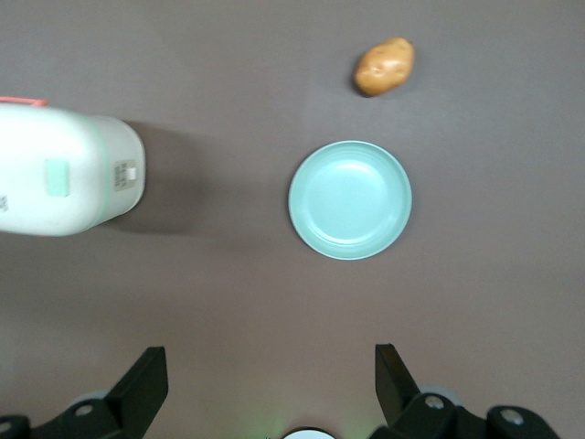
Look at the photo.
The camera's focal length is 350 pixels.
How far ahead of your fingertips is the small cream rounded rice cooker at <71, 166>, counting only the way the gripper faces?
277 millimetres
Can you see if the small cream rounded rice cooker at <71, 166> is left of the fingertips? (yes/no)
Yes
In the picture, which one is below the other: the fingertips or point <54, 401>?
Point <54, 401>
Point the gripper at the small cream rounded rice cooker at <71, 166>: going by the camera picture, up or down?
Up
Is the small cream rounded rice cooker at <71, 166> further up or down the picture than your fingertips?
Up
